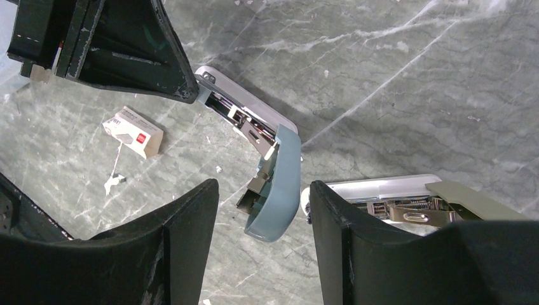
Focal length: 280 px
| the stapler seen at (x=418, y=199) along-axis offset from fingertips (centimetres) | 0.9 |
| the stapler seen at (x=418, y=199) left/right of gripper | right |
